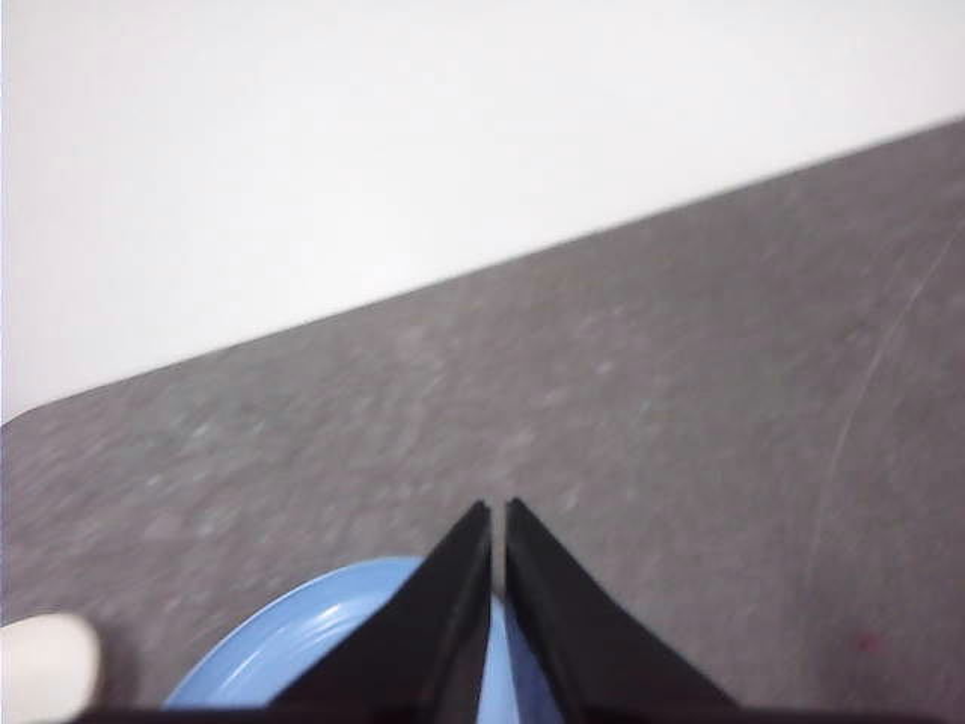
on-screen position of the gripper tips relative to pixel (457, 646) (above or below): above
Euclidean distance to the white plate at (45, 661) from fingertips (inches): 17.6
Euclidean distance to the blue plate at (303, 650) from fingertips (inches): 11.6
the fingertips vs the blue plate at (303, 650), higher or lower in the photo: higher
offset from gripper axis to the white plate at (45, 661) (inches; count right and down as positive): (-11.2, 10.3)
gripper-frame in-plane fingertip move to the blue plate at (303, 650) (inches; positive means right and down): (-4.1, 8.1)
